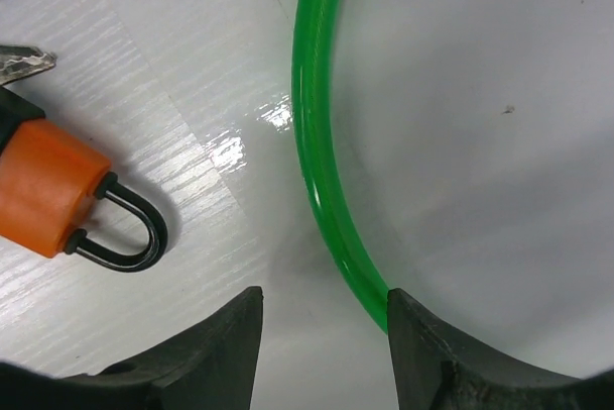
### What side-to-side motion aligns the claw with the orange padlock in mm? Count right as positive.
-87

### How far past the fingertips, in the pointing direction, is the orange padlock in mm?
16

